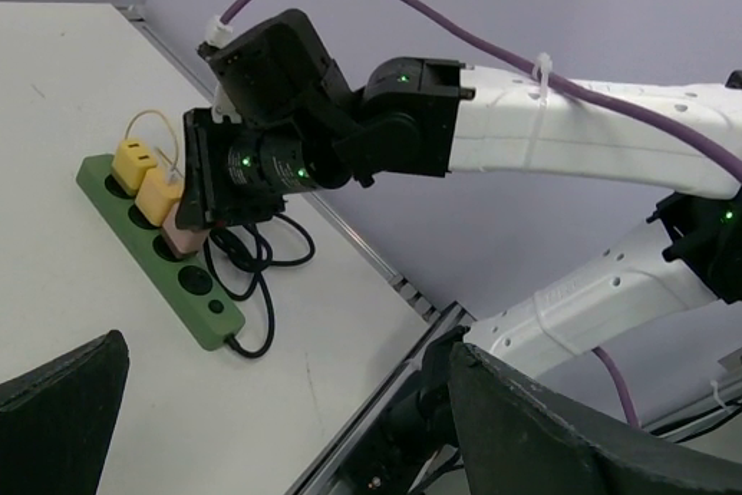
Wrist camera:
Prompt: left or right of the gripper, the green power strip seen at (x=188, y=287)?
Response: left

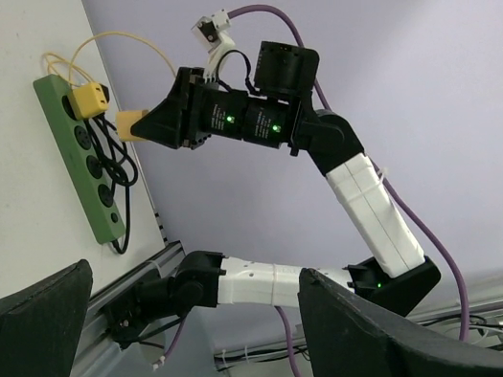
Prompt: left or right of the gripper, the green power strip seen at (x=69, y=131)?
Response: left

